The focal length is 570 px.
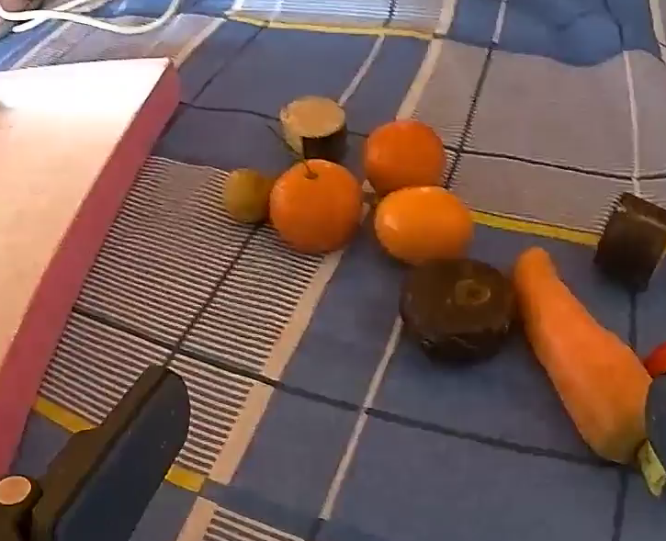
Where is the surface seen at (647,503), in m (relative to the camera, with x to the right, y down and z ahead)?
(0.100, 0.081, 0.156)

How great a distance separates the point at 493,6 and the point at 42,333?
34.7 centimetres

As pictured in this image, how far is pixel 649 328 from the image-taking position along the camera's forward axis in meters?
0.194

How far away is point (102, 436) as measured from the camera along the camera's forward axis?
85 millimetres

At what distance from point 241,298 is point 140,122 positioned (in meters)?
0.123

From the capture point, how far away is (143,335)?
0.771 feet

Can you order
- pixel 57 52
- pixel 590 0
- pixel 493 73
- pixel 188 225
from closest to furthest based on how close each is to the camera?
pixel 188 225 < pixel 493 73 < pixel 590 0 < pixel 57 52

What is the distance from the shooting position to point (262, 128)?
31.6cm

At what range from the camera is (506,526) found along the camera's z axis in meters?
0.164

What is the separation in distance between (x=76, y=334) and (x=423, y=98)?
22.7 cm

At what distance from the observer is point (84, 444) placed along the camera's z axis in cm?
8.3

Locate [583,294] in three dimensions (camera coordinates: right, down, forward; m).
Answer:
(0.100, 0.011, 0.212)

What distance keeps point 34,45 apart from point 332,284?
422 millimetres

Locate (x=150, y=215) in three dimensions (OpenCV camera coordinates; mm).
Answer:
(-95, -26, 281)

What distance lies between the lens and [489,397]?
19.7 centimetres

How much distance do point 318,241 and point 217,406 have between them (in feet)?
0.260

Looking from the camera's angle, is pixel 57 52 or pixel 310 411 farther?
pixel 57 52

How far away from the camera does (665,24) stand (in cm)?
32.0

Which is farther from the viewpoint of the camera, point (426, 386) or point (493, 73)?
point (493, 73)

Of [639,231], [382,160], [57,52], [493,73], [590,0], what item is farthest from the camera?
[57,52]

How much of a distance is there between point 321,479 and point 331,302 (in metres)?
0.075

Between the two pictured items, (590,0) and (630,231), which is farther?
(590,0)

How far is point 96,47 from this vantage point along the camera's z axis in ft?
1.412
